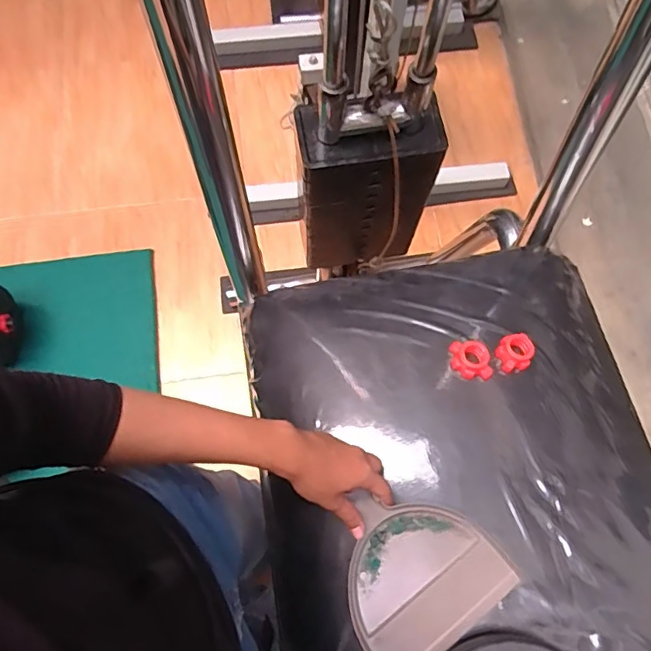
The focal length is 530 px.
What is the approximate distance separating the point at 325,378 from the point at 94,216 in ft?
3.254

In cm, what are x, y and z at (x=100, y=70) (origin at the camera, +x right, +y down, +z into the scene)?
(-61.4, -69.7, 143.6)

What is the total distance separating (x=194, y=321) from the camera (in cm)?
127.4

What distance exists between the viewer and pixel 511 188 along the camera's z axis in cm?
136.9

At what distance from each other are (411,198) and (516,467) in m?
0.466

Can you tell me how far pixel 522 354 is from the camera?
1.977 feet

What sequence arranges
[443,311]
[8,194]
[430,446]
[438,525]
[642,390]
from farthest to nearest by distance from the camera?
1. [8,194]
2. [642,390]
3. [443,311]
4. [430,446]
5. [438,525]

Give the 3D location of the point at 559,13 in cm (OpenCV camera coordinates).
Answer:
(67.7, -90.4, 152.6)

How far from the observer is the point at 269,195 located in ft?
4.366

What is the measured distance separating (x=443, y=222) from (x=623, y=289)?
0.470 metres

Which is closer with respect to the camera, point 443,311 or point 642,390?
point 443,311

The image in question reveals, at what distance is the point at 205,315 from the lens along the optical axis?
1279 millimetres

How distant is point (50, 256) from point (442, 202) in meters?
1.007

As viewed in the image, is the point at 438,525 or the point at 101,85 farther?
the point at 101,85

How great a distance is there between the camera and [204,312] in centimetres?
128.1

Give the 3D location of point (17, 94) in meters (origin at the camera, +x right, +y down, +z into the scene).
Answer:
(-0.843, -0.633, 1.441)

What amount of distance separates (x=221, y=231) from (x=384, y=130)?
1.695ft

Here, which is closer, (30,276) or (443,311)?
(443,311)

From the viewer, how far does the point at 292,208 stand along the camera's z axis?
53.20 inches

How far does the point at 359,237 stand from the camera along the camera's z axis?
970mm

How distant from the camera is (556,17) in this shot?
5.004ft

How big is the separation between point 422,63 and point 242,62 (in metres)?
1.022

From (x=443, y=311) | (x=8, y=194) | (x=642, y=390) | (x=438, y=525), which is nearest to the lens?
(x=438, y=525)
